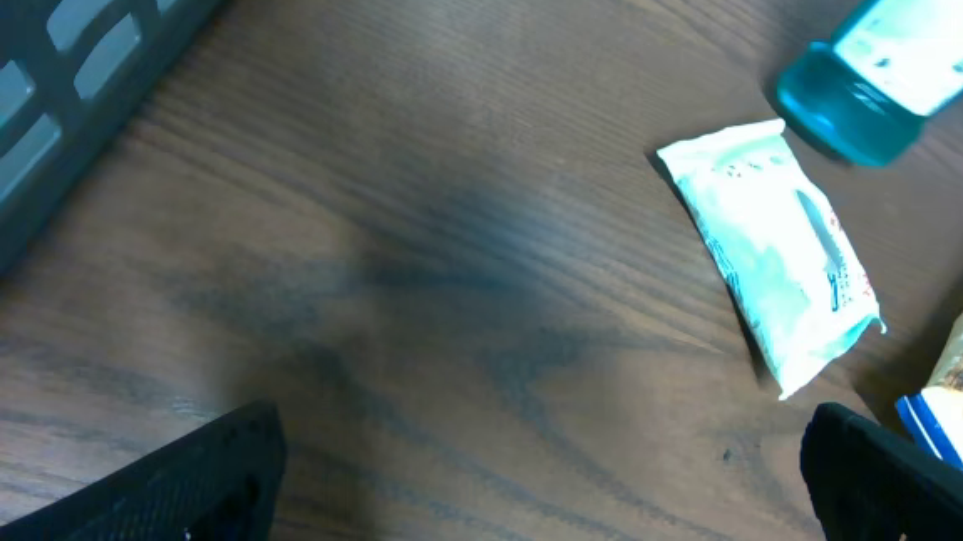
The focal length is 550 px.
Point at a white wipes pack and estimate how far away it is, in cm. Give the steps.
Position in the image: (776, 240)
Opposite edges: (720, 131), (833, 357)
Apparent span = √((833 - 720)² + (357 - 131)²) = 253 px
Physical span ≈ 11.9 cm
Depth = focal length · physical span / apparent span = 550 · 11.9 / 253 = 25.9 cm
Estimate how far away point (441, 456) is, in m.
0.184
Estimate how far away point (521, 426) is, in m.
0.198
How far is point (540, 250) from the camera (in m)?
0.226
